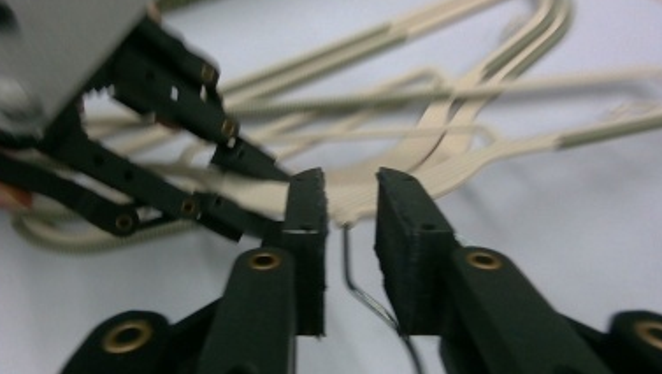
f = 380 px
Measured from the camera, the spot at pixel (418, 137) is 23 cm away.
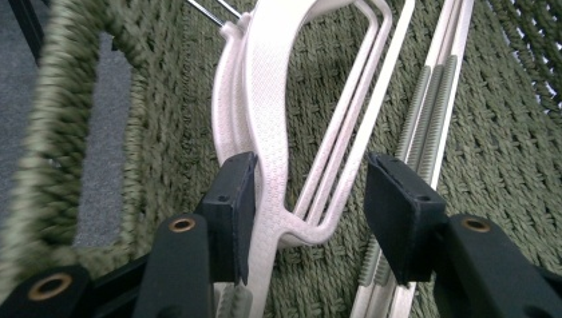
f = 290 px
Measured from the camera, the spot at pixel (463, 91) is 21 cm away.
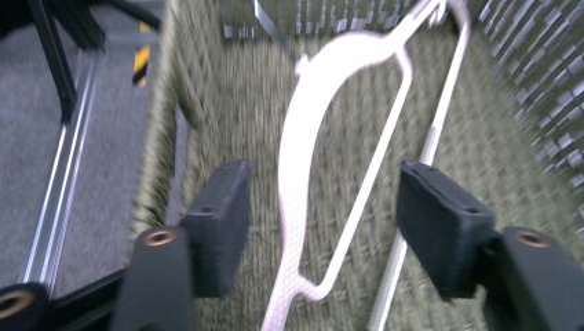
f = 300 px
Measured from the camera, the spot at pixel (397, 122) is 24 cm away.
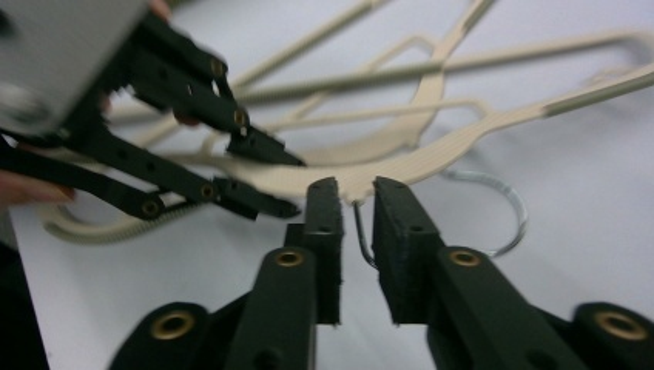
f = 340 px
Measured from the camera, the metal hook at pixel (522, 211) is 17 cm away.
